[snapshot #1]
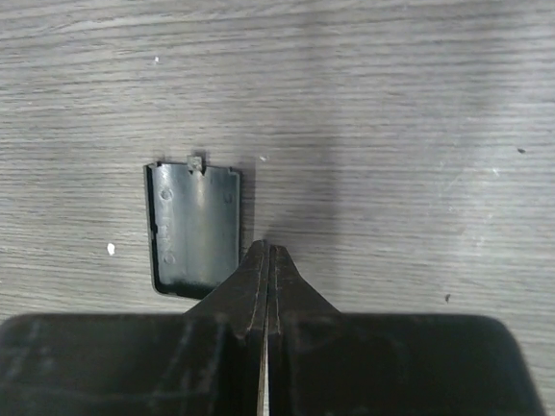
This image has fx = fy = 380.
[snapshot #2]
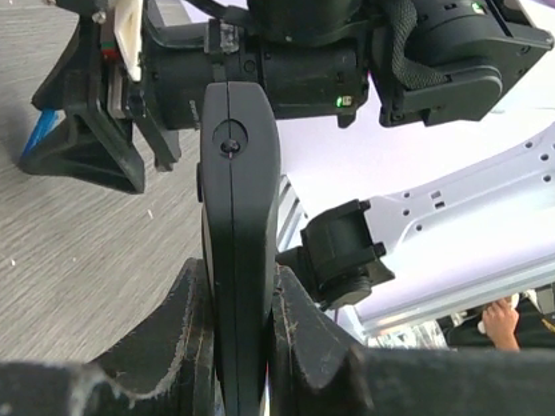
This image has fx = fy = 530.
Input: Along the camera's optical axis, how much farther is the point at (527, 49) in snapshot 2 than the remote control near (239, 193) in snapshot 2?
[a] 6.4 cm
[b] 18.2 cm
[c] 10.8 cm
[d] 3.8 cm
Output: [b] 18.2 cm
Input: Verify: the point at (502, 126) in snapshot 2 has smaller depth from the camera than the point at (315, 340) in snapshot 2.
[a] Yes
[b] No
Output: [b] No
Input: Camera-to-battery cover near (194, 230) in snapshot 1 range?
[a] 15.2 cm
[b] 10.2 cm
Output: [a] 15.2 cm
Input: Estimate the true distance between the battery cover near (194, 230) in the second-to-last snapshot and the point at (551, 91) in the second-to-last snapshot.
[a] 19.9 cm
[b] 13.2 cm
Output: [b] 13.2 cm
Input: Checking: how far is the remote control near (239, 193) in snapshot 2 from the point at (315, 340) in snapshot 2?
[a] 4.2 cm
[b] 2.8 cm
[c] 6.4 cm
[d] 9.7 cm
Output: [b] 2.8 cm
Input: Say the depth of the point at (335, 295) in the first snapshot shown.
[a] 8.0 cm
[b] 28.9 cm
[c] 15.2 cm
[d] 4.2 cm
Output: [c] 15.2 cm
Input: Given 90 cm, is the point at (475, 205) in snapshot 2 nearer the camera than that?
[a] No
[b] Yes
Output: [b] Yes
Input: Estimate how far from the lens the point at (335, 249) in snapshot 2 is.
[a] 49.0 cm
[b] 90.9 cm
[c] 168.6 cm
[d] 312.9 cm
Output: [a] 49.0 cm
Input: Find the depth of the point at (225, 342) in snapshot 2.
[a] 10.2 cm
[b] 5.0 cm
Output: [a] 10.2 cm
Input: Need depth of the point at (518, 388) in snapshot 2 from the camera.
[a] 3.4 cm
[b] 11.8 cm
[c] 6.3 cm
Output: [a] 3.4 cm
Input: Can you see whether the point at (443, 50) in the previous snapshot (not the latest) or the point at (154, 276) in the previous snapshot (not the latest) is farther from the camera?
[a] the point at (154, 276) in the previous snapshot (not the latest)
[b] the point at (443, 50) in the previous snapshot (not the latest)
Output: [a] the point at (154, 276) in the previous snapshot (not the latest)
